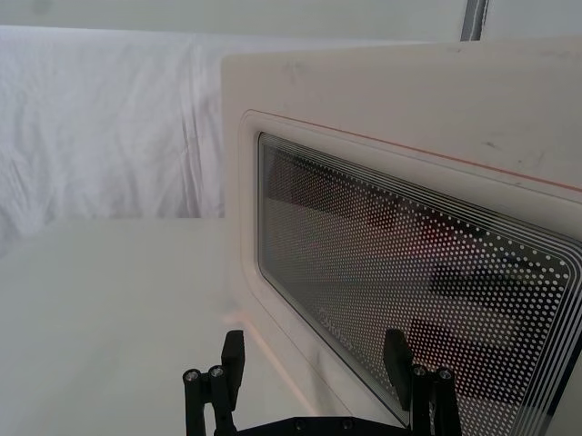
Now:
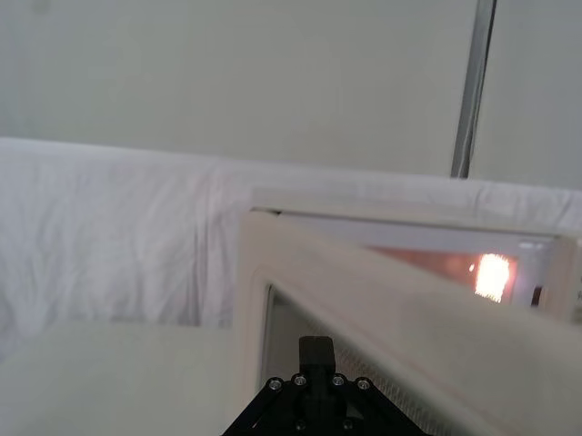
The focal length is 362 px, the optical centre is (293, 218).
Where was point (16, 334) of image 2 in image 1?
[19, 239]
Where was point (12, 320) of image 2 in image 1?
[11, 225]
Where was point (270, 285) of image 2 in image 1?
[259, 133]
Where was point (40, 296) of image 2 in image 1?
[33, 200]
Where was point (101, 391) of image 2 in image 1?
[104, 275]
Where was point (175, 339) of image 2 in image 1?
[174, 229]
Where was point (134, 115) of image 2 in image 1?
out of view
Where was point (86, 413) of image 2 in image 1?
[92, 293]
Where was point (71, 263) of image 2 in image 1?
[57, 164]
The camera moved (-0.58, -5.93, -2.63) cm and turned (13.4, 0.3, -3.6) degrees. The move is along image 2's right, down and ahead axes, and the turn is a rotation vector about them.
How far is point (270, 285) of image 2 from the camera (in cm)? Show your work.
Match in image 1: (259, 133)
Lens distortion: small
With the camera's turn undone = (259, 133) rotated by (-13.4, -0.3, 3.6) degrees = (261, 217)
Shift in y = 217 − 285 = -68 px
Pixels from centre = 217 − 218 = -1 px
Depth = (focal length × move down − pixels from centre × move ahead) ÷ shift = (362 × (-5.93) − (-1) × (-2.63)) ÷ (-68) = (-2146.66 − 2.63) ÷ (-68) = -2149.29 ÷ (-68) = 31.6 cm
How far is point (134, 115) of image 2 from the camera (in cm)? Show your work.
Match in image 1: out of view, so can't triangulate
Depth by eye ≈ 86.5 cm
